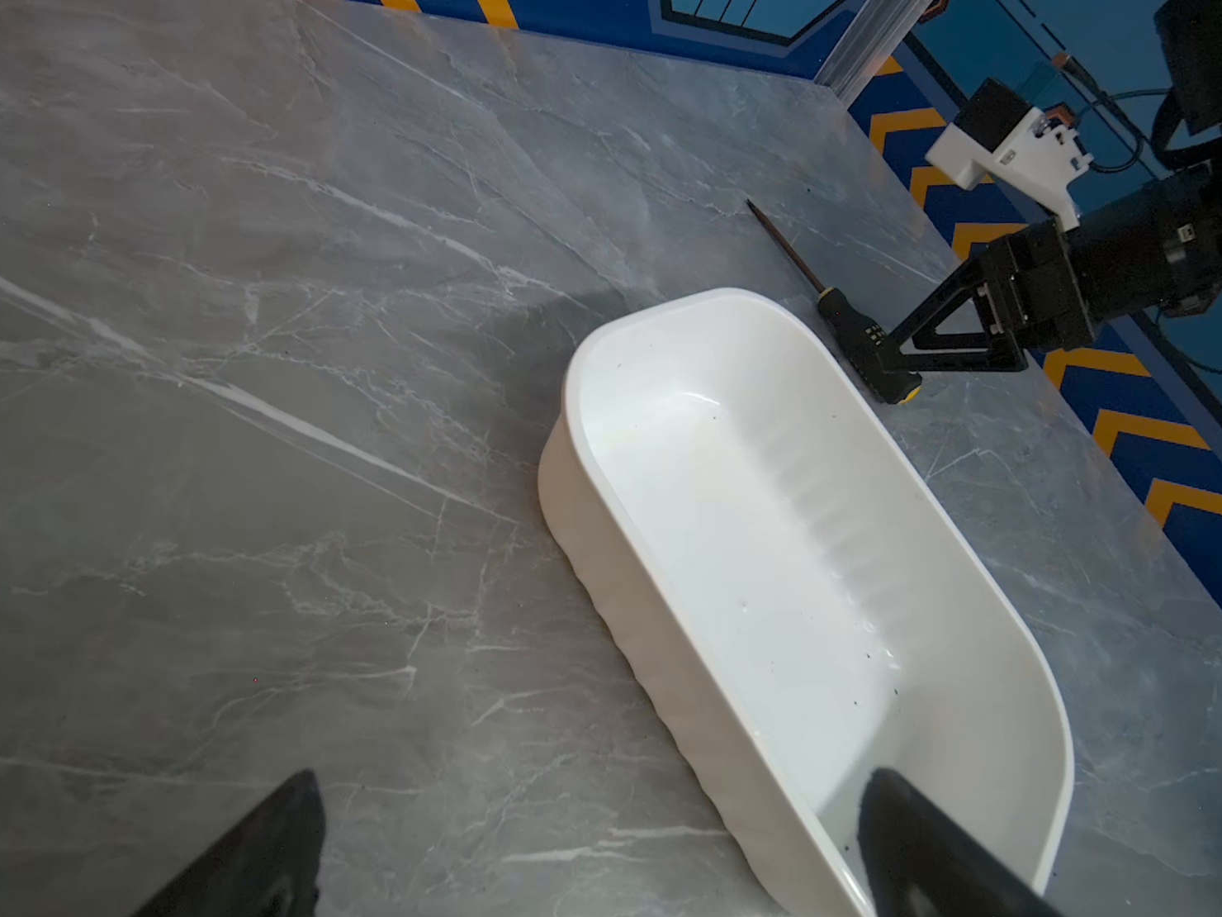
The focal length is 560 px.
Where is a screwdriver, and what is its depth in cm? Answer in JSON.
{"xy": [855, 328], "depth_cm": 40.5}
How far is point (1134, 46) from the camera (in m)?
0.52
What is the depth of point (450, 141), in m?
0.32
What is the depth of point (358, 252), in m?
0.26
